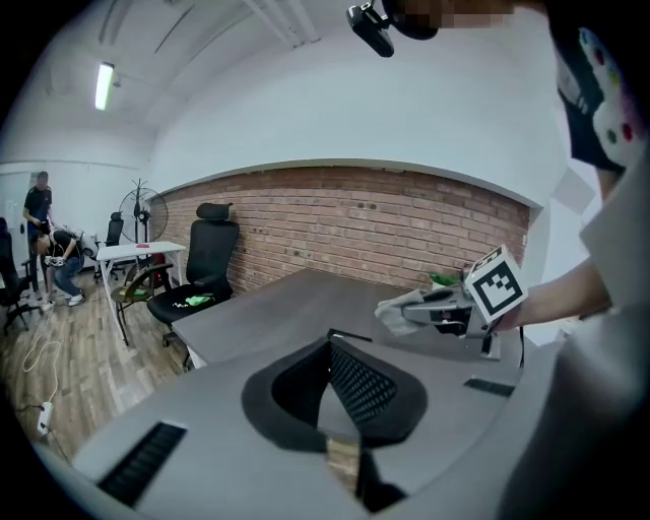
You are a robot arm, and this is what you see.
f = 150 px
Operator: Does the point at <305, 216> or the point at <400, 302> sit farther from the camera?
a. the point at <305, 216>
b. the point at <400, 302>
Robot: a
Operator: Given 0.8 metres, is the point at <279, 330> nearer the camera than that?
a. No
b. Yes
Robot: b
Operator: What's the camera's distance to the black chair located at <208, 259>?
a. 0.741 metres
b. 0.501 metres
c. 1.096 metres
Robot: c
